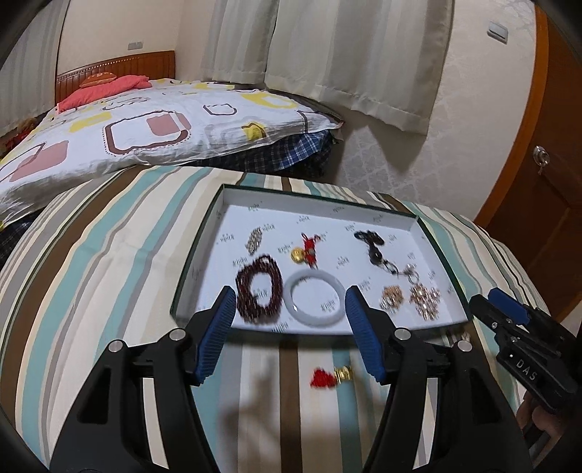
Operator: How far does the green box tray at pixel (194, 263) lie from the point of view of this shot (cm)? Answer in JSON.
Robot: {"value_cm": 21.4}
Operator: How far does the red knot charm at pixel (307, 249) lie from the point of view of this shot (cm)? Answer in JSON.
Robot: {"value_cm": 28.0}
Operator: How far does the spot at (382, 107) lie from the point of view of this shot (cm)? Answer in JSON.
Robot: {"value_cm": 71.4}
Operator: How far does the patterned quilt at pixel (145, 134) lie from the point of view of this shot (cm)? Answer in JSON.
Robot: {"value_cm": 46.8}
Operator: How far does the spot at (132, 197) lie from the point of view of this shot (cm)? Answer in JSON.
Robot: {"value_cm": 30.3}
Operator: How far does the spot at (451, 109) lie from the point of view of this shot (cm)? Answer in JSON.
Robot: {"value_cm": 57.9}
